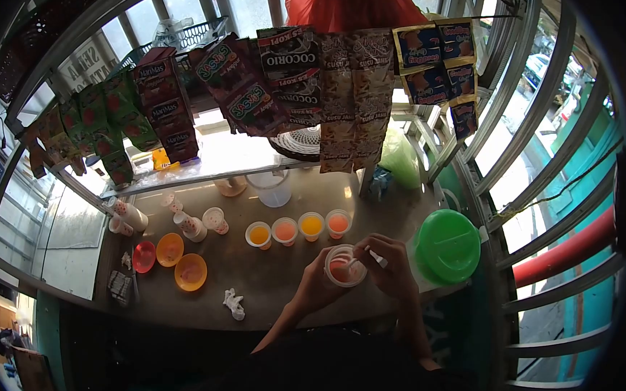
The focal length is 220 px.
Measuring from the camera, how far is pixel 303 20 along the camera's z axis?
29.5 cm

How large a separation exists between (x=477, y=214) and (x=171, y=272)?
103.2 centimetres

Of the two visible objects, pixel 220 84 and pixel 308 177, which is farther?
pixel 308 177

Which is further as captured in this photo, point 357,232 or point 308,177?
point 308,177

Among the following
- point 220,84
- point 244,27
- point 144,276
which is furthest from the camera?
point 144,276

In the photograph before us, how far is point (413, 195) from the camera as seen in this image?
741 mm

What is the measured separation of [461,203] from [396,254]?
24.16 inches

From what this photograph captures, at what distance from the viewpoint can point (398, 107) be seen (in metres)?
0.75

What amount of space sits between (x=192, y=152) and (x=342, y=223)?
422 mm

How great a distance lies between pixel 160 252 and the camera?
0.61 m

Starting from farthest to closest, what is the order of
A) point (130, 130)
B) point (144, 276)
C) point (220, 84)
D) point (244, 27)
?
point (144, 276), point (244, 27), point (130, 130), point (220, 84)

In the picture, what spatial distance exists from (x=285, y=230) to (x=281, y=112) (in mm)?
362

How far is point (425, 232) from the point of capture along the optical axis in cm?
39.2

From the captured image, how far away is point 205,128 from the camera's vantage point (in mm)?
666

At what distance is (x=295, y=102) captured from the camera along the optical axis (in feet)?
1.03

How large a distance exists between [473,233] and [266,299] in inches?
21.61

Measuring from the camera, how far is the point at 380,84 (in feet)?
1.06

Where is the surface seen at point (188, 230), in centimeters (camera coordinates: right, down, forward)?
(-37.5, 10.3, 58.8)

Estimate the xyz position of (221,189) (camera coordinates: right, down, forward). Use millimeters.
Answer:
(-313, -21, 719)

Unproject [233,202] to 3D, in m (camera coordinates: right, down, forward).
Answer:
(-0.269, 0.024, 0.724)

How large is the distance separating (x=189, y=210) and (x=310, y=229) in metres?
0.47

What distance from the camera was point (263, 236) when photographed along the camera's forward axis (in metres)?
0.58

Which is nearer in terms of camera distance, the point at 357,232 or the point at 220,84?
the point at 220,84
